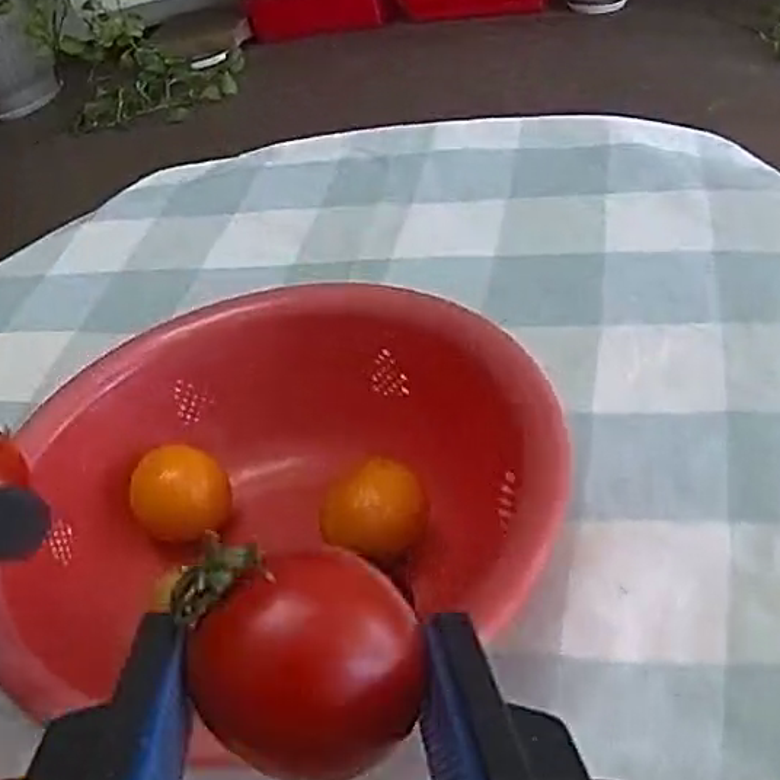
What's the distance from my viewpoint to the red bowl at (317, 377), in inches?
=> 13.3 in.
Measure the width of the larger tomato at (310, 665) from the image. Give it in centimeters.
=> 3.0 cm.
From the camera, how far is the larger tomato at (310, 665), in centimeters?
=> 10.3 cm.
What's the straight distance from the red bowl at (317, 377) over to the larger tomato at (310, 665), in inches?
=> 9.4 in.
